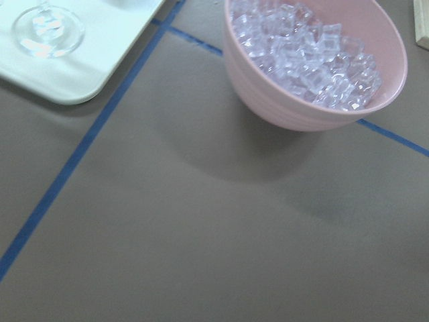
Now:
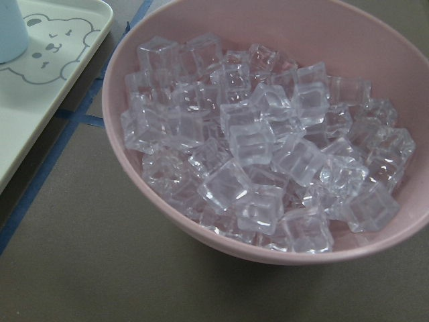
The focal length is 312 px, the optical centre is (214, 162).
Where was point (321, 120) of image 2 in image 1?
[331, 60]
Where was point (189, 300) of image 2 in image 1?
[234, 150]
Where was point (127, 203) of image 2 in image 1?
[198, 90]
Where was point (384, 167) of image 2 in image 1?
[363, 93]
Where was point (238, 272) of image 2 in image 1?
[264, 142]
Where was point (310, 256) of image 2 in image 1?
[325, 111]
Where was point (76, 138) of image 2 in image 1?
[164, 41]
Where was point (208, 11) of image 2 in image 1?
out of view
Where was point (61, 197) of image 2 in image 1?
[155, 76]
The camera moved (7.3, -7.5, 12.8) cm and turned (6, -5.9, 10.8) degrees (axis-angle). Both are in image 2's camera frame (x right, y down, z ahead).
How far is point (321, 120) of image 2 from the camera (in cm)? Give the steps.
Match in image 1: (331, 60)
Lens distortion: small
Without the rotation = (331, 60) rotated by (-6, 5.9, -10.8) degrees = (346, 68)
Disparity in y = 68 − 120 = -52 px
Pixels from centre = 68 − 162 = -94 px
Depth = (focal length × move down − pixels from centre × move ahead) ÷ disparity = (312 × (-7.5) − (-94) × 12.8) ÷ (-52) = (-2340 − (-1203.2)) ÷ (-52) = -1136.8 ÷ (-52) = 21.9 cm
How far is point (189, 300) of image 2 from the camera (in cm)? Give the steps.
Match in image 1: (234, 150)
Lens distortion: small
Without the rotation = (234, 150) rotated by (-6, 5.9, -10.8) degrees = (267, 176)
Disparity in y = 176 − 300 = -124 px
Pixels from centre = 176 − 162 = 14 px
Depth = (focal length × move down − pixels from centre × move ahead) ÷ disparity = (312 × (-7.5) − 14 × 12.8) ÷ (-124) = (-2340 − 179.2) ÷ (-124) = -2519.2 ÷ (-124) = 20.3 cm
